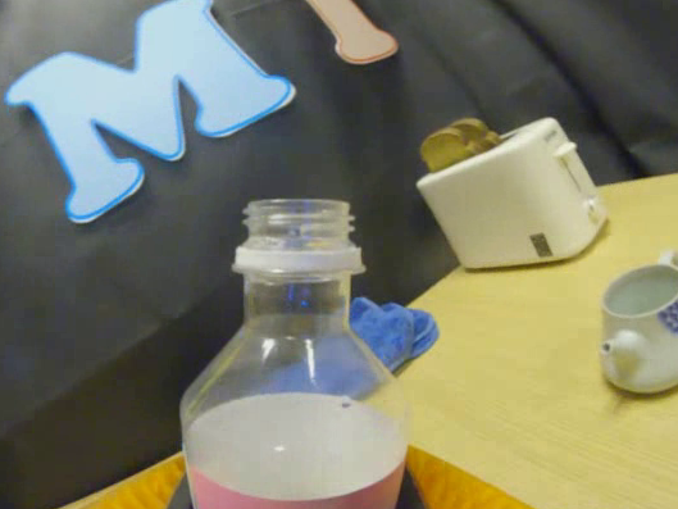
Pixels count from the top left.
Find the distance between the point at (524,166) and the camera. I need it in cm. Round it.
33 cm
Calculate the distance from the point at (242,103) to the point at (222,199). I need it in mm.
135 mm
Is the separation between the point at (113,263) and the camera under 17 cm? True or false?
false
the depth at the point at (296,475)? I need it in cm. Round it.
8 cm
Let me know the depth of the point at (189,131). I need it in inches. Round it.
17 in
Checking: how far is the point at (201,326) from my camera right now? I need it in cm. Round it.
43 cm
